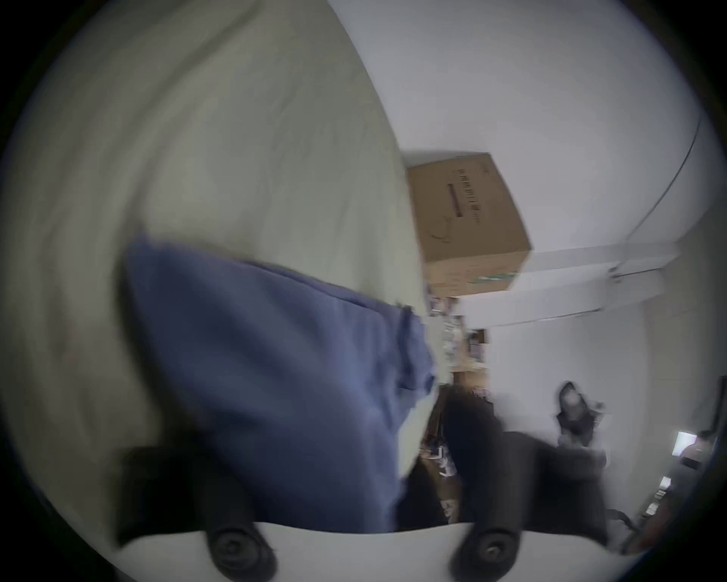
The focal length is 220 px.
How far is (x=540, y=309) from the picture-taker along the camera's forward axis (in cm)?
252.9

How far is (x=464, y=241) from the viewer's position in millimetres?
824

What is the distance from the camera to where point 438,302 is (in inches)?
49.59

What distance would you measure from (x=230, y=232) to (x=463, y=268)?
0.95m

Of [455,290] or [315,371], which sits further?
[455,290]

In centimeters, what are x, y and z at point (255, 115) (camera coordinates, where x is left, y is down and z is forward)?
(6.7, -11.0, 9.2)

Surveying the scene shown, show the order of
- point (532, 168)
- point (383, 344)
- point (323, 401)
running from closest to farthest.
point (323, 401) → point (383, 344) → point (532, 168)

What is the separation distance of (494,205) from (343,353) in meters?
1.00

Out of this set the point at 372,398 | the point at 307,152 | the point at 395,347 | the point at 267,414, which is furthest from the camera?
the point at 395,347

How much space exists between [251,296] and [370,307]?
5.47 inches

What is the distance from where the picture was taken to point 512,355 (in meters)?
2.72

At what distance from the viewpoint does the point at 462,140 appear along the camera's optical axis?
84.4 cm

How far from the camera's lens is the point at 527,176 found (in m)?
0.97

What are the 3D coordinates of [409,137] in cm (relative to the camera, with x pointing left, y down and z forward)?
(-22.4, -76.0, 86.6)

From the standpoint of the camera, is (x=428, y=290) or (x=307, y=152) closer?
(x=307, y=152)

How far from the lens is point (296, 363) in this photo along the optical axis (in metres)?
0.10

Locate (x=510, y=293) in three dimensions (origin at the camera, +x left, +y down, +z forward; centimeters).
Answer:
(-221.9, 2.4, 276.0)

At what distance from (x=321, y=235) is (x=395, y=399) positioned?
20.3 cm

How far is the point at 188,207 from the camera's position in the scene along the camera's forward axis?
0.06 metres

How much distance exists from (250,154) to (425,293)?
746 millimetres

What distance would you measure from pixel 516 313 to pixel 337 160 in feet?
11.11

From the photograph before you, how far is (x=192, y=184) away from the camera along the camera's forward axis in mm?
62
